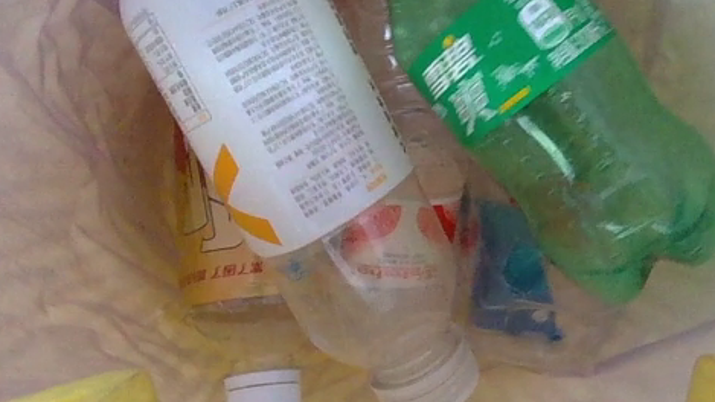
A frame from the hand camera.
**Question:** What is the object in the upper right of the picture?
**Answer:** It is a translucent green plastic bottle with a green and white label.

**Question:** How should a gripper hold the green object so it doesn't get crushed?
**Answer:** Grip gently around its body

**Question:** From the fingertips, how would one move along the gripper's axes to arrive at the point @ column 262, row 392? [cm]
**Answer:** The move that takes the tool tip to the point @ column 262, row 392, in its own frame, is 6.1 centimetres left, 11.0 centimetres down and 10.5 centimetres forward.

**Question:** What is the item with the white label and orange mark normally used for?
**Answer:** Holding a drink

